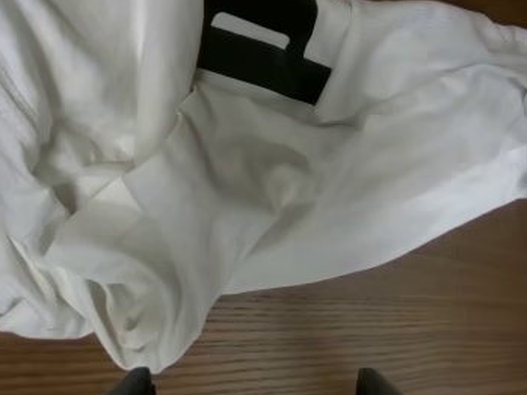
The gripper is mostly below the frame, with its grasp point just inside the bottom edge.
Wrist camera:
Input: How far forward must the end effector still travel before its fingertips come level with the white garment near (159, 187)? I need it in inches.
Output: 5.3 in more.
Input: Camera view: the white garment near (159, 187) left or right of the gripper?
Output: left
